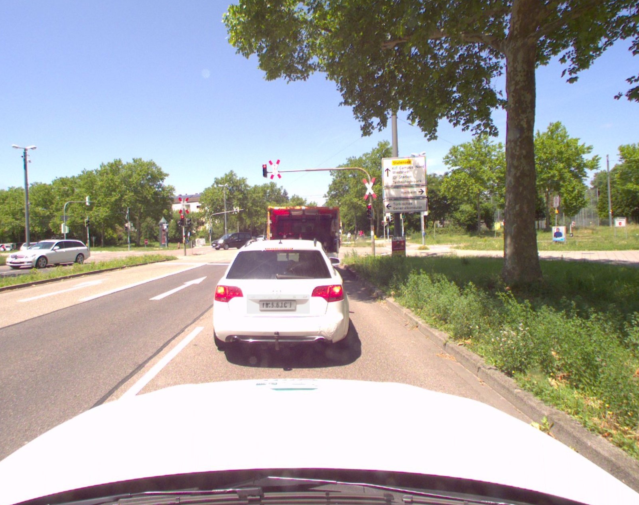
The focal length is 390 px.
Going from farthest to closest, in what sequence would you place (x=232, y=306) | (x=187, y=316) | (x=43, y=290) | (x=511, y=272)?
1. (x=43, y=290)
2. (x=511, y=272)
3. (x=187, y=316)
4. (x=232, y=306)

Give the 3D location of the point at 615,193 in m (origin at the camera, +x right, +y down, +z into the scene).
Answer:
(43.47, -8.79, 62.11)

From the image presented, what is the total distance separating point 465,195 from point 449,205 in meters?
6.84

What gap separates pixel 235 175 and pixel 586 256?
6559 centimetres

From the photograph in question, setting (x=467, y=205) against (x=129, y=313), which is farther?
(x=467, y=205)

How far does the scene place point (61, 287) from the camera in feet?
36.9

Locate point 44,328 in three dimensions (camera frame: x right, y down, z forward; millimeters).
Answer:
(-4608, 1246, 6128)

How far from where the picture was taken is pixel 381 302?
860 cm

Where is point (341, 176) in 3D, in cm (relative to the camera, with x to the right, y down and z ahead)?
(358, -1353, 6939)

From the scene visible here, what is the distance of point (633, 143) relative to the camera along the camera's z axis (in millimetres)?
53107

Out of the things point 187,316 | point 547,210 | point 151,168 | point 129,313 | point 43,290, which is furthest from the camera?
point 151,168

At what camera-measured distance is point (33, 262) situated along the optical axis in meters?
18.5

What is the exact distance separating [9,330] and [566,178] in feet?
190

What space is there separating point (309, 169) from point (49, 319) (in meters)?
19.5

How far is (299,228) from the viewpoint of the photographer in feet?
49.7

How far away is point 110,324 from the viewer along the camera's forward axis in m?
6.44

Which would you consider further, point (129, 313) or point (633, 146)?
point (633, 146)

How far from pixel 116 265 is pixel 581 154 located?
2049 inches

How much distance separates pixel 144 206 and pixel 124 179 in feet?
20.2

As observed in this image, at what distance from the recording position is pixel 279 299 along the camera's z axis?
4.46 meters

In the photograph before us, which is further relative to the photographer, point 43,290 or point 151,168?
point 151,168

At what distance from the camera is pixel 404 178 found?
1864 centimetres

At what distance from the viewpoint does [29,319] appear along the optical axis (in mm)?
6727
